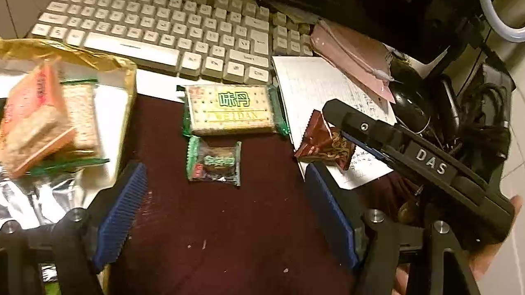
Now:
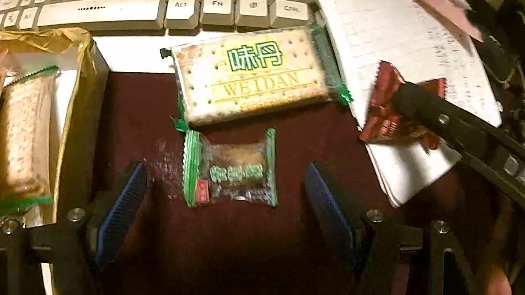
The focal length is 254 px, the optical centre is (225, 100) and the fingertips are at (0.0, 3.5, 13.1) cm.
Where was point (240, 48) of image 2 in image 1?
[226, 93]
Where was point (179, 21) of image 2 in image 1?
[189, 70]
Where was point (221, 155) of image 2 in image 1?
[211, 150]
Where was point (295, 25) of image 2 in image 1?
[259, 84]
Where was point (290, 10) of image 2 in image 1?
[257, 74]
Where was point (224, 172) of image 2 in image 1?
[213, 159]
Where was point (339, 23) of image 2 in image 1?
[288, 85]
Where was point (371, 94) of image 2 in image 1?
[304, 129]
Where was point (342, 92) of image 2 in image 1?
[284, 127]
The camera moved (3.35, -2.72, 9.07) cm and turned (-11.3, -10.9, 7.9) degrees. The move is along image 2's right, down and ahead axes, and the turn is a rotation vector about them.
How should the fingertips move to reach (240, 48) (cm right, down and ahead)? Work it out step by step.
Same point in image 1: (226, 93)
Lens distortion: small
Without the rotation = (226, 93) rotated by (11.3, 10.9, -7.9) degrees = (271, 38)
Disparity in x = 271 - 240 = 31 px
Pixels from centre = 271 - 225 = 46 px
Depth = (focal length * move right - pixels from centre * move ahead) / disparity = (254 * 3.35 - 46 * 9.07) / 31 = (850.9 - 417.22) / 31 = 433.68 / 31 = 14.0 cm
Right of the camera = (x - centre x) * depth / focal length = (240 - 225) * 14.0 / 254 = 0.8 cm
Down from the camera = (y - centre y) * depth / focal length = (48 - 100) * 14.0 / 254 = -2.9 cm
From the fingertips = (right, down, depth) - fingertips = (0.8, -2.9, 14.0) - (0.0, 3.5, 13.1) = (0.8, -6.4, 0.9) cm
Would the fingertips close on that exact spot? no
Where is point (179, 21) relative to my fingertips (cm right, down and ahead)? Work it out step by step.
Same point in image 1: (189, 70)
Lens distortion: small
Without the rotation = (189, 70) rotated by (11.3, 10.9, -7.9) degrees = (230, 20)
Disparity in x = 230 - 179 = 51 px
Pixels from centre = 230 - 225 = 5 px
Depth = (focal length * move right - pixels from centre * move ahead) / disparity = (254 * 3.35 - 5 * 9.07) / 51 = (850.9 - 45.35) / 51 = 805.55 / 51 = 15.8 cm
Right of the camera ≈ -3.0 cm
Down from the camera ≈ -5.1 cm
From the fingertips = (right, down, depth) - fingertips = (-3.0, -5.1, 15.8) - (0.0, 3.5, 13.1) = (-3.0, -8.6, 2.7) cm
Would the fingertips close on that exact spot? no
